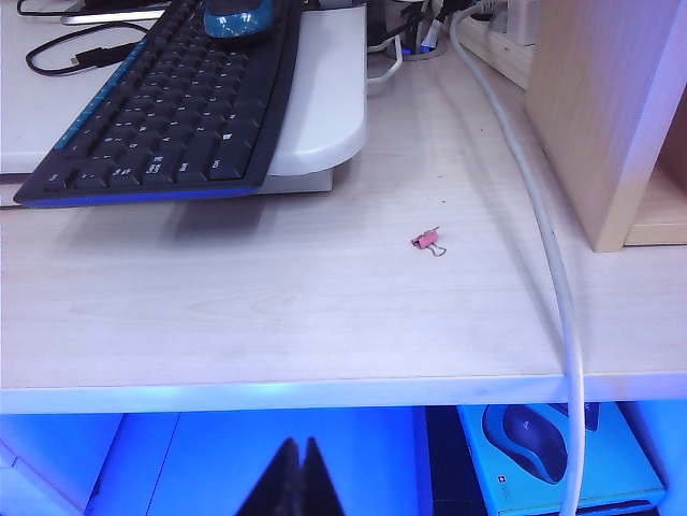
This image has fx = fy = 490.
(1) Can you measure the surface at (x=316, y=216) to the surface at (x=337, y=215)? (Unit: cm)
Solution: 1.6 centimetres
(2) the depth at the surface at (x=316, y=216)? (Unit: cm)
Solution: 35.7 centimetres
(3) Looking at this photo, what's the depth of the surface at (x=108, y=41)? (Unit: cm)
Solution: 50.8 centimetres
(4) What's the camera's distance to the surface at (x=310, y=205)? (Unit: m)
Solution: 0.367 metres
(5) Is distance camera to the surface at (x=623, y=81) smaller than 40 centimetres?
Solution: Yes
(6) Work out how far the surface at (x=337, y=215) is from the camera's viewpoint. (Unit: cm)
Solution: 35.5 centimetres
